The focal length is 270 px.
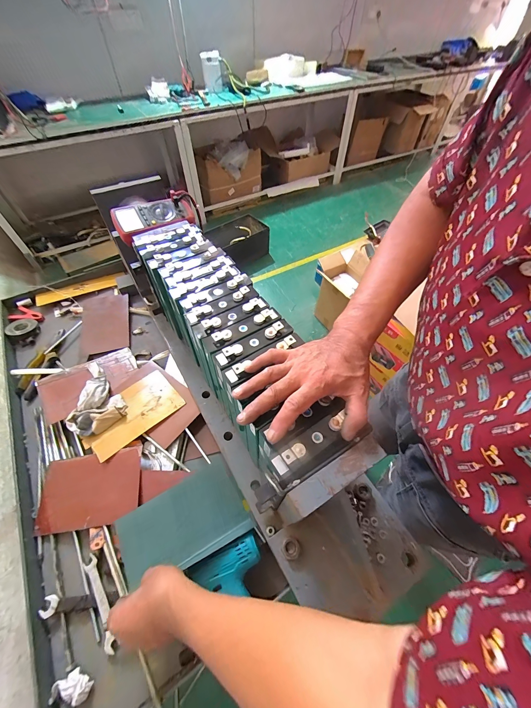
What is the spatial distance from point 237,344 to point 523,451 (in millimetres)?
329

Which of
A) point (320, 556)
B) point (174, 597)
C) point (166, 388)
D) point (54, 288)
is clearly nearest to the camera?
point (174, 597)

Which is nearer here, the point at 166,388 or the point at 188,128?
the point at 166,388

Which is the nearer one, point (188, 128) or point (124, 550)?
point (124, 550)

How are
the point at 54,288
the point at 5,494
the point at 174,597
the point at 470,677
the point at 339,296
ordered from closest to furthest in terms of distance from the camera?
the point at 470,677
the point at 174,597
the point at 54,288
the point at 5,494
the point at 339,296

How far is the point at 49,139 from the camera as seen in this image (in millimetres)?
1381

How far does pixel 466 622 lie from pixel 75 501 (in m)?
0.623

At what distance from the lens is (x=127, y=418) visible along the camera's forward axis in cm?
59.9

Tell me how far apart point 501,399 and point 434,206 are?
0.266m

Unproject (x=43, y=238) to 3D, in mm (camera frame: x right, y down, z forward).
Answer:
(-1453, -757, 1747)

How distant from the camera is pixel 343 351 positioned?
33.9 cm

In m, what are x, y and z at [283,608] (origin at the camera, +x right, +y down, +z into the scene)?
(0.017, 0.244, 0.256)

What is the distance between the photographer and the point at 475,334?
208mm

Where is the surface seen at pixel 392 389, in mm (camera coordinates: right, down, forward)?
(304, 85, 638)

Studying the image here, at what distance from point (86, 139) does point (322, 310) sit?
167.7 cm

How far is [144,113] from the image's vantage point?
1763mm

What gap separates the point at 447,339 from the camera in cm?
24.5

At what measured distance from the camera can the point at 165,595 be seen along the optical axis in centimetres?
31.3

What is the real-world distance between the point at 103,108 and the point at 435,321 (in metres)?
2.462

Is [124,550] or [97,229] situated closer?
[124,550]

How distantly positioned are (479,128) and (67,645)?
34.87 inches

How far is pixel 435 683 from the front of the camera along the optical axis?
0.137m

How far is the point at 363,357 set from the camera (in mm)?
338
